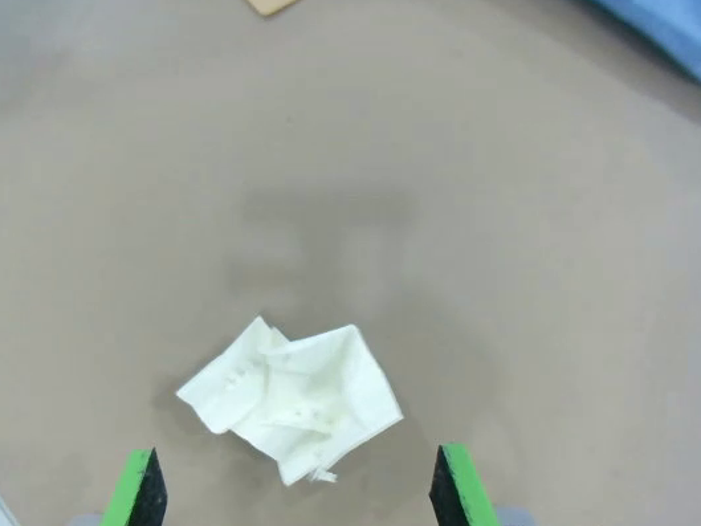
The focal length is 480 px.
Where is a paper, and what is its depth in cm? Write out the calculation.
Position in the image: (310, 398)
Edges: (249, 441), (361, 338)
Apparent span = √((361 - 249)² + (441 - 338)²) = 152 px
Actual span ≈ 6.8 cm
Distance = focal length · actual span / apparent span = 480 · 6.8 / 152 = 21.5 cm
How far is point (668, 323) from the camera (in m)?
0.215
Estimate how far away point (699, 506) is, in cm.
21.9
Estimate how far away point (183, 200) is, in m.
0.229
